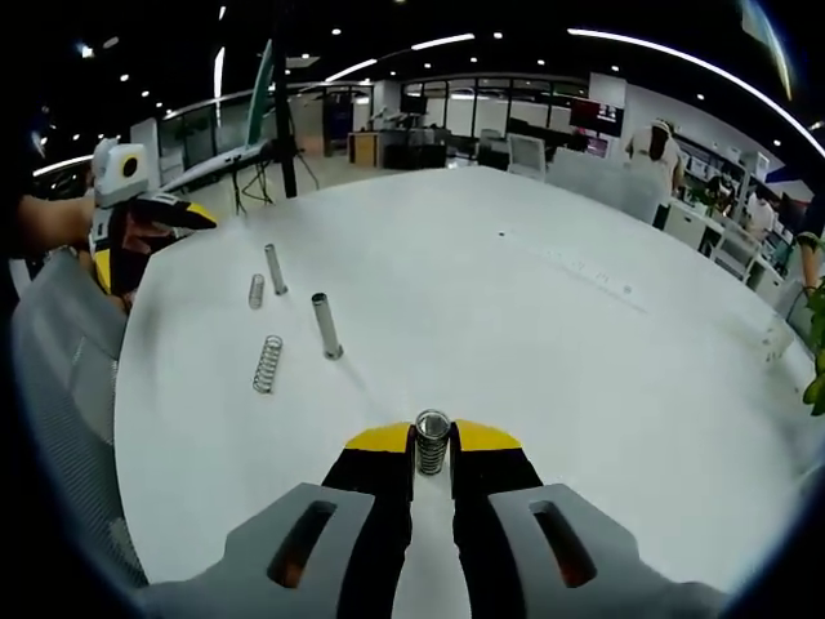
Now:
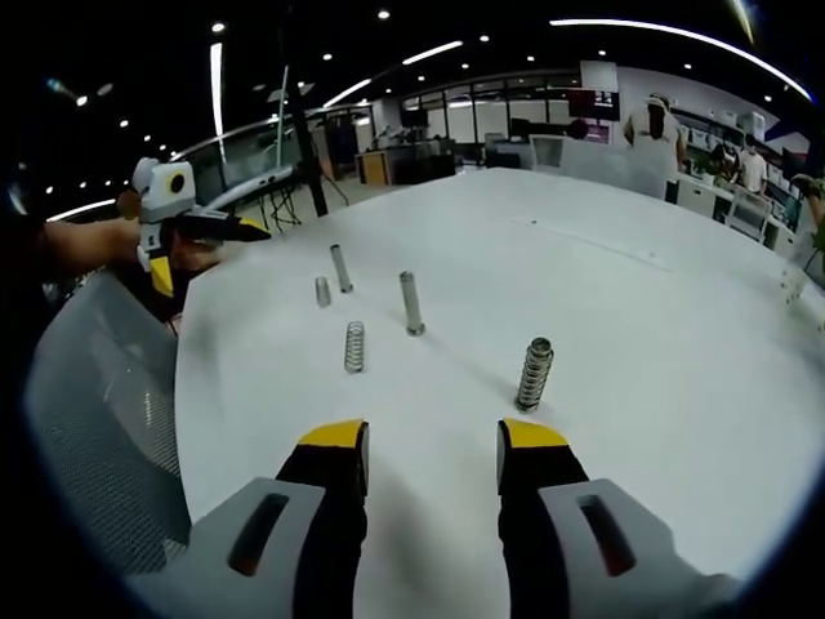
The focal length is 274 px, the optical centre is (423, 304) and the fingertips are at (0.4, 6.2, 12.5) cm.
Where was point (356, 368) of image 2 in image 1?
[265, 388]
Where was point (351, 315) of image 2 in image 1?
[276, 324]
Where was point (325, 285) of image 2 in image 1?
[261, 284]
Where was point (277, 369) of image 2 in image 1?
[198, 375]
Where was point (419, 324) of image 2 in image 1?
[337, 347]
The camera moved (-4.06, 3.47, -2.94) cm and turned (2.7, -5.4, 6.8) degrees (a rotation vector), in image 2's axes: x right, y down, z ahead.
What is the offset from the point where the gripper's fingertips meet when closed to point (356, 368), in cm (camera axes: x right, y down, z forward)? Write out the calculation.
Match in image 1: (265, 388)
Lens distortion: too large to triangulate
Depth by eye ≈ 21.4 cm
Right of the camera ≈ -5.5 cm
Down from the camera ≈ 5.2 cm
Offset = (right, down, depth) - fingertips = (-5.5, 5.2, 21.4) - (0.4, 6.2, 12.5) = (-5.9, -1.0, 8.9) cm
Between the fingers? no
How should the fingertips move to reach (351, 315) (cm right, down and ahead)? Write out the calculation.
Match in image 1: (276, 324)
Lens distortion: too large to triangulate
Depth by eye ≈ 28.3 cm
Right of the camera ≈ -7.7 cm
Down from the camera ≈ 1.2 cm
Offset = (right, down, depth) - fingertips = (-7.7, 1.2, 28.3) - (0.4, 6.2, 12.5) = (-8.1, -5.0, 15.8) cm
Between the fingers? no
